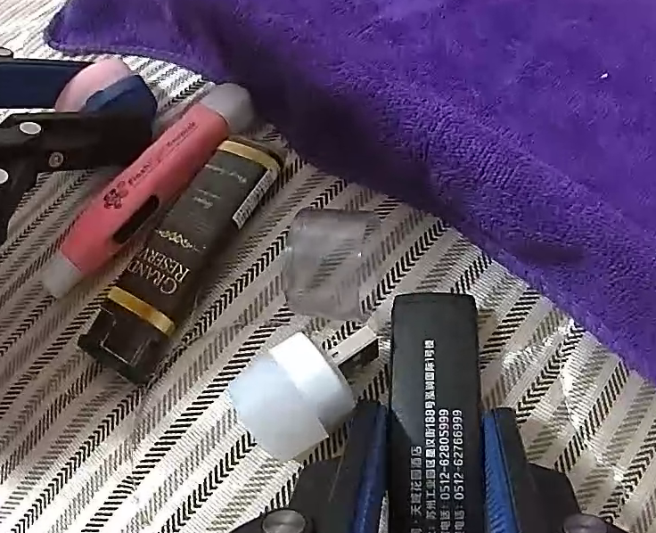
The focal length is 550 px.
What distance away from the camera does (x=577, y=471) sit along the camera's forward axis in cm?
11.1

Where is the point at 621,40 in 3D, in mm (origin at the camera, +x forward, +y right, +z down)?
(180, 112, -92)

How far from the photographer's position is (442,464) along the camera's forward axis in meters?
0.104

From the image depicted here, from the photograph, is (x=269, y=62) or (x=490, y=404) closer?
(x=490, y=404)

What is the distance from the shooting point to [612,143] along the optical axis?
0.504ft

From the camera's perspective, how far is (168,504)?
0.394 ft

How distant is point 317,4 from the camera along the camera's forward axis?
0.206 meters

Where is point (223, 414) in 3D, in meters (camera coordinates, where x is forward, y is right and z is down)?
(0.130, -0.027, 0.036)

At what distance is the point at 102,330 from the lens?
0.448 ft

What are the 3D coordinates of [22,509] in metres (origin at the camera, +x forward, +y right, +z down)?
(0.122, -0.087, 0.063)

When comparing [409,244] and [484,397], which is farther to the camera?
[409,244]

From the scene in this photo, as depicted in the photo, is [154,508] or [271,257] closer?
[154,508]

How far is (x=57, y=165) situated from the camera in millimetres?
151

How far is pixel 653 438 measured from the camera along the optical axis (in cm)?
11.1

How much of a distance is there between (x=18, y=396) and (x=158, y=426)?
50 mm

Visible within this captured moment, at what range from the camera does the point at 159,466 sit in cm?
12.5

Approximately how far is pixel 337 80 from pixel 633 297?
8.9 centimetres

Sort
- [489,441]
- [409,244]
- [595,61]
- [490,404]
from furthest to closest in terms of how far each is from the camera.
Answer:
[595,61] → [409,244] → [490,404] → [489,441]

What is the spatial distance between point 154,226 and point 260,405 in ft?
0.212

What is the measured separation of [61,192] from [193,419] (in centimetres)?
10.0

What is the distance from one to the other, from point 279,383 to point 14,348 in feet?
0.307

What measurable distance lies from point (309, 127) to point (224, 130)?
3.0cm

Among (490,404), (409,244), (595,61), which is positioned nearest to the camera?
(490,404)
